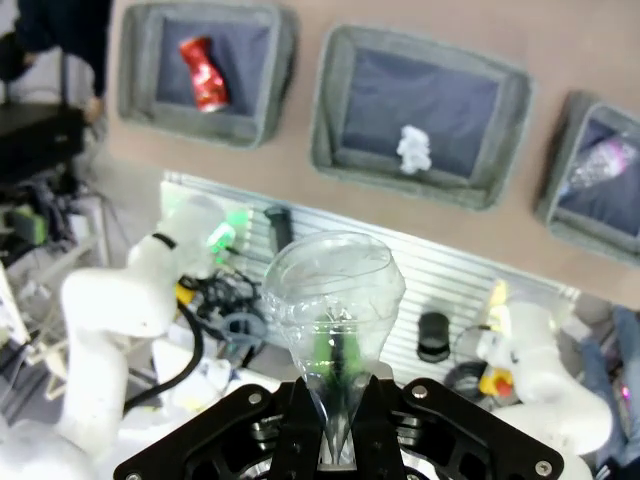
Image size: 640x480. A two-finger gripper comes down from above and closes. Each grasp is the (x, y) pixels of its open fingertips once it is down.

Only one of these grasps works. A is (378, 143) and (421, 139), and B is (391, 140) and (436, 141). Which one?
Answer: B

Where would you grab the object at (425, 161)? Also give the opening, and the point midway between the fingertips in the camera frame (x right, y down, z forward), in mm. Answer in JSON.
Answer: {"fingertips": [[392, 147], [436, 147]], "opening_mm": 66, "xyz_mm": [147, -153, 527]}

